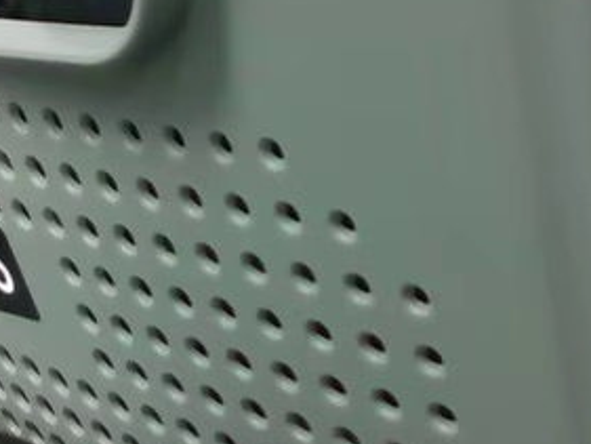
Depth of the box wall at pixel [442, 297] from the viewer? Reply in plain English.
Looking through the camera, the box wall at pixel [442, 297] is about 16.7 cm away.
How far back from the lens is point [507, 405]? Reply in plain English.
Point [507, 405] has a depth from the camera of 17.0 cm.
For my depth test, please say which of point [118, 15] and point [1, 430] is the farther object. Reply in plain English.
Of the pair point [118, 15] and point [1, 430], the one farther out is point [1, 430].
What's the z-distance of point [97, 66] from the camera? Reply in plain English.
Point [97, 66] appears at a camera distance of 18.1 cm.
What is the Euclidean distance between point [507, 405] and the box wall at pixel [442, 297]? Reply in plain English.
The distance of point [507, 405] from the box wall at pixel [442, 297] is about 1.7 cm.
Distance from camera: which is greater, point [440, 156] or point [158, 68]? Reply in plain English.
Between point [440, 156] and point [158, 68], the greater distance from the camera belongs to point [158, 68].
Depth estimate for point [192, 28], please. Reply in plain English.
The range from the camera to point [192, 28] is 17.2 cm.
